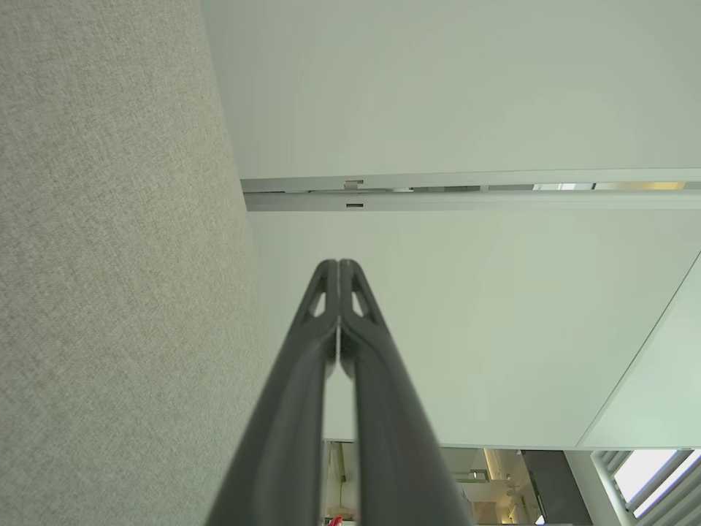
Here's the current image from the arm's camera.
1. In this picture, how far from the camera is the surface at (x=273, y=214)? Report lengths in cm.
Roughly 75.5 cm from the viewpoint.
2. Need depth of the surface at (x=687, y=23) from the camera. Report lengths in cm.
I'd say 55.2 cm.
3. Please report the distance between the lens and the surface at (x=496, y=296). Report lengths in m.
That's 0.892 m.
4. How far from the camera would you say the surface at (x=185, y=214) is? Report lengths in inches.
That's 10.6 in.
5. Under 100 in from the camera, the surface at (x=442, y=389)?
yep
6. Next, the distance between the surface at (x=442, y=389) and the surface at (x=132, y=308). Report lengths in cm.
Around 105.1 cm, point to point.
